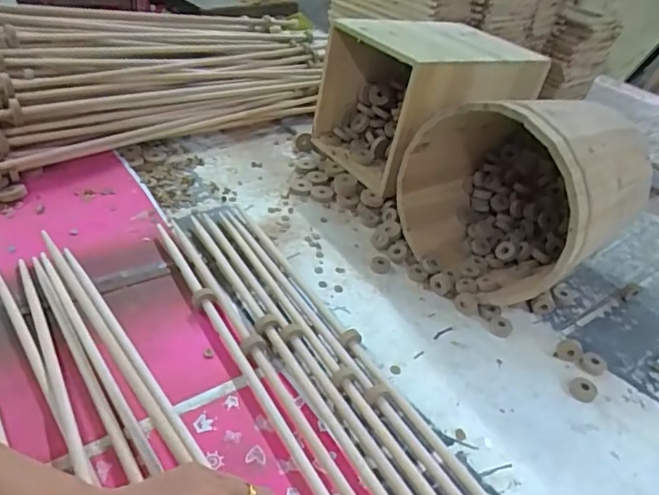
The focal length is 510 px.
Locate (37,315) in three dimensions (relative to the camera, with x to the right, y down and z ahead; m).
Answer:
(-0.305, 0.071, 0.525)

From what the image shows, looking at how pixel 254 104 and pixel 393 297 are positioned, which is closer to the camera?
pixel 393 297

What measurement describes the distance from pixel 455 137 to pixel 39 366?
518 mm

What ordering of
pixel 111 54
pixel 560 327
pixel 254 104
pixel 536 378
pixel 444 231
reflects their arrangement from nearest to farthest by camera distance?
pixel 536 378, pixel 560 327, pixel 444 231, pixel 111 54, pixel 254 104

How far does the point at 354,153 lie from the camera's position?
0.825 m

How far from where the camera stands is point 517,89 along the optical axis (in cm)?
76.1

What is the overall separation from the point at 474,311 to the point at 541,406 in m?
0.129

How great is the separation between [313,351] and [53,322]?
0.879ft

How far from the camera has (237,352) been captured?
0.516 meters

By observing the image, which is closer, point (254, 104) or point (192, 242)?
point (192, 242)

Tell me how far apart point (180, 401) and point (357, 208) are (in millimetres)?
388

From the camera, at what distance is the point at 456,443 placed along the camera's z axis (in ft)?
1.549

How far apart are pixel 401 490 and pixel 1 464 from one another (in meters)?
0.296

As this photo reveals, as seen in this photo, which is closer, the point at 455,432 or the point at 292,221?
the point at 455,432

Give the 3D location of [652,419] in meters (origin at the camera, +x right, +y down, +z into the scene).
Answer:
(0.321, 0.170, 0.523)

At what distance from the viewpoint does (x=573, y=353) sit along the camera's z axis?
56.5cm

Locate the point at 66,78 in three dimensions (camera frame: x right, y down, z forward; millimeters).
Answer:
(-390, -250, 746)

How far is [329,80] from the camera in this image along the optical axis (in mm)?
772

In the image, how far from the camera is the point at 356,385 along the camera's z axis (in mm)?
498

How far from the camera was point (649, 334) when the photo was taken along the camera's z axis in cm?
61.9

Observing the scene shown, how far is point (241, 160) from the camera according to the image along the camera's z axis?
83.1 cm

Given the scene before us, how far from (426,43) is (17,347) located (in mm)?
701

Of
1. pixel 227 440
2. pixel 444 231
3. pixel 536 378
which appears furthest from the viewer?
pixel 444 231
